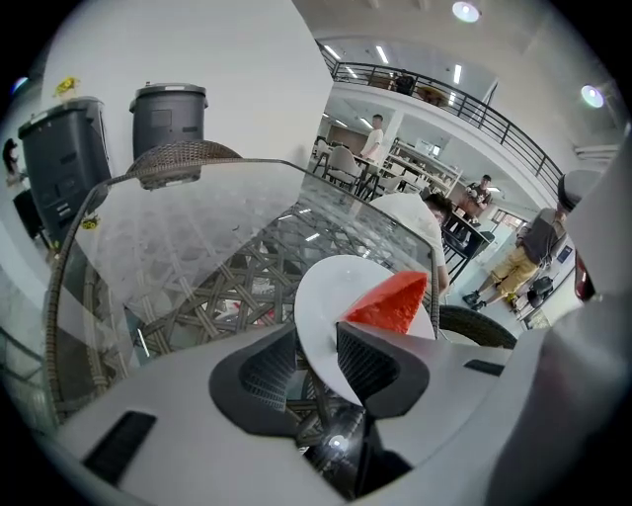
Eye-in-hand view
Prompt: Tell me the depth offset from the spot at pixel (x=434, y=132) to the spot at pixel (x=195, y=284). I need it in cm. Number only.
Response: -233.9

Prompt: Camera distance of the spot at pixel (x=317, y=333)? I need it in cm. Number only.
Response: 11.3

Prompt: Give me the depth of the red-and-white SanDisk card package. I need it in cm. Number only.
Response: No red-and-white SanDisk card package in view.

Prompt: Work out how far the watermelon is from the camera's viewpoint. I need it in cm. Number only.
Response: 10.7

